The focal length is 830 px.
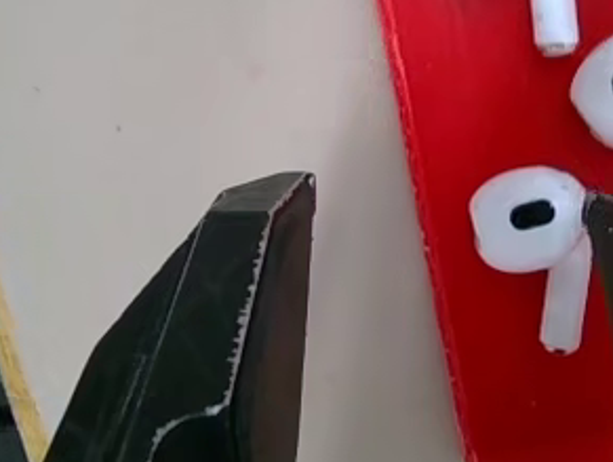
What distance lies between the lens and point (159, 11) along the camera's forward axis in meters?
0.127

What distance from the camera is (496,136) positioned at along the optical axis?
0.128m

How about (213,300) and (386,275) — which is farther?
(386,275)

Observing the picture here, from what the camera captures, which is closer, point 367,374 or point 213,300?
point 213,300

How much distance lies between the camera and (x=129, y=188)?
5.40 inches

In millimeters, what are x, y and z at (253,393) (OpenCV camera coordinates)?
(-4, 13, 67)

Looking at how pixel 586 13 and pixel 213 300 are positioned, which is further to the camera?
pixel 586 13

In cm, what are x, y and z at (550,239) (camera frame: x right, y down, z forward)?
(3.7, 0.1, 12.4)

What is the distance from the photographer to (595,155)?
0.417ft

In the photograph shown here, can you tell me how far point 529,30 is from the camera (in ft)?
0.406

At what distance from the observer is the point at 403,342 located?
136 mm

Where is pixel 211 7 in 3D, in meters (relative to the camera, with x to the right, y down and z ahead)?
(-0.014, -0.034, 0.127)

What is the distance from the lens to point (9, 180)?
13.8 cm

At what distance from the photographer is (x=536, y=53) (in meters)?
0.124

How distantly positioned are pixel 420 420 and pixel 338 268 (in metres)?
0.028

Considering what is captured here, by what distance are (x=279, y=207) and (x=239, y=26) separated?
5.0cm

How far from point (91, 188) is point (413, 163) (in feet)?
0.171

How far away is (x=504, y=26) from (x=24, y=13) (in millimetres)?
74

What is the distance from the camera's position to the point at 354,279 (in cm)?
13.5

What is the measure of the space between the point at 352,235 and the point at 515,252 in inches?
1.01
